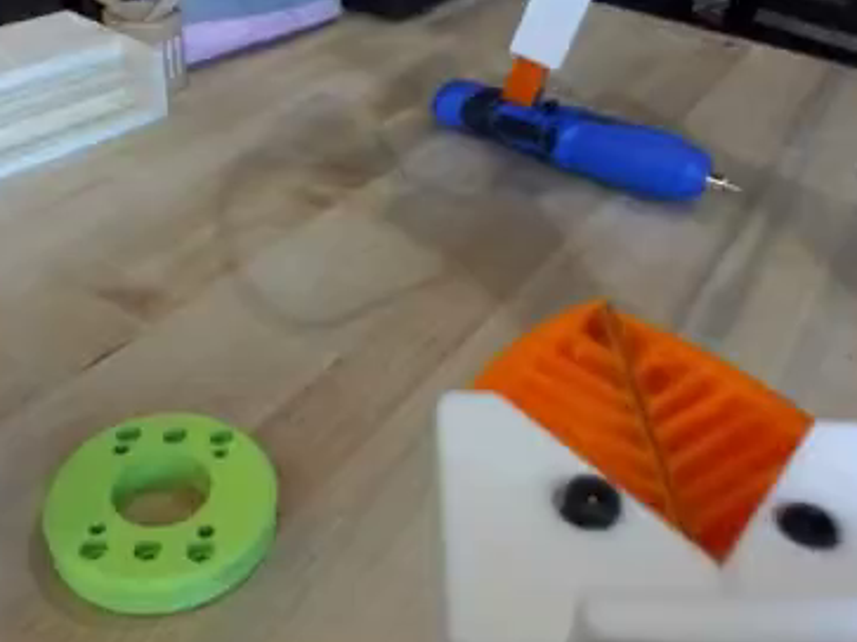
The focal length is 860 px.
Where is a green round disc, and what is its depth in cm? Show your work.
Location: (140, 567)
Edge pixels: (43, 513), (275, 513)
Span in the image = 275 - 43 = 232 px
Real span ≈ 8.7 cm
Distance = focal length × real span / span in the image = 860 × 8.7 / 232 = 32.2 cm
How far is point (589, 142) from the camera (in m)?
0.590
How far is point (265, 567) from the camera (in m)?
0.335
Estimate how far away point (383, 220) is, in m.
0.551
